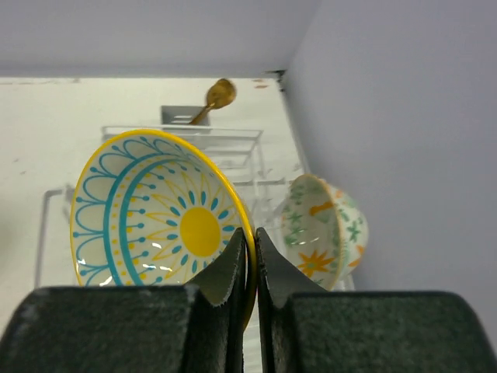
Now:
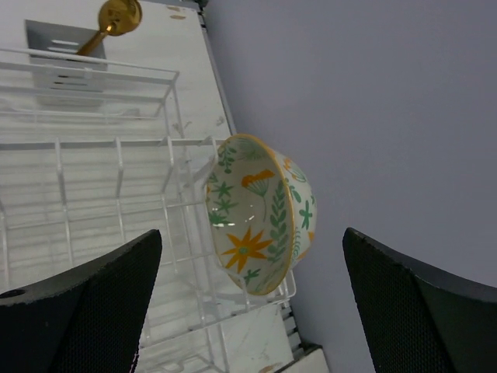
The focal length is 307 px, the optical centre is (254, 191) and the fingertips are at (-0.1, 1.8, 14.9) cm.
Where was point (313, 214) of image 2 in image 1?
[359, 231]
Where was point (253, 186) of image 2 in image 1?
[318, 214]
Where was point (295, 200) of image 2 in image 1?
[343, 220]
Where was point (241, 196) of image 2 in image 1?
[309, 223]
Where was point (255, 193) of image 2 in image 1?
[320, 220]
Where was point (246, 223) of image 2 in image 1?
[313, 243]
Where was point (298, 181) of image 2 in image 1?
[347, 207]
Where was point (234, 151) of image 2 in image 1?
[302, 187]
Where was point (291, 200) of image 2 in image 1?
[340, 220]
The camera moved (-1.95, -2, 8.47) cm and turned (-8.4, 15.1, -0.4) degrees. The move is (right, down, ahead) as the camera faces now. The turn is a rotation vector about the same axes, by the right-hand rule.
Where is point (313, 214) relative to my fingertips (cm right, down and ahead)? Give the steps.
Match in image 1: (359, 231)
Lens distortion: small
With the camera's turn undone = (359, 231) rotated by (8.4, -15.1, 0.4) degrees = (274, 185)
Disparity in x = 274 - 313 = -39 px
Pixels from centre = 274 - 254 = 20 px
Depth = (focal length * move right - pixels from centre * move ahead) / disparity = (307 * (-1.95) - 20 * 8.47) / (-39) = (-598.65 - 169.4) / (-39) = -768.05 / (-39) = 19.7 cm
Right of the camera = (x - centre x) * depth / focal length = (313 - 254) * 19.7 / 307 = 3.8 cm
Down from the camera = (y - centre y) * depth / focal length = (214 - 191) * 19.7 / 307 = 1.5 cm
Offset = (right, down, depth) - fingertips = (3.8, 1.5, 19.7) - (-0.1, 1.8, 14.9) = (3.9, -0.3, 4.8) cm
Would closing now pinch that exact spot? no
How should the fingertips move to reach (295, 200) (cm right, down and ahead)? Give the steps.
Match in image 1: (343, 220)
Lens distortion: small
With the camera's turn undone = (343, 220) rotated by (8.4, -15.1, 0.4) degrees = (259, 175)
Disparity in x = 259 - 295 = -36 px
Pixels from centre = 259 - 254 = 5 px
Depth = (focal length * move right - pixels from centre * move ahead) / disparity = (307 * (-1.95) - 5 * 8.47) / (-36) = (-598.65 - 42.35) / (-36) = -641 / (-36) = 17.8 cm
Right of the camera = (x - centre x) * depth / focal length = (295 - 254) * 17.8 / 307 = 2.4 cm
Down from the camera = (y - centre y) * depth / focal length = (200 - 191) * 17.8 / 307 = 0.5 cm
Offset = (right, down, depth) - fingertips = (2.4, 0.5, 17.8) - (-0.1, 1.8, 14.9) = (2.5, -1.3, 2.9) cm
Would closing now pinch that exact spot? no
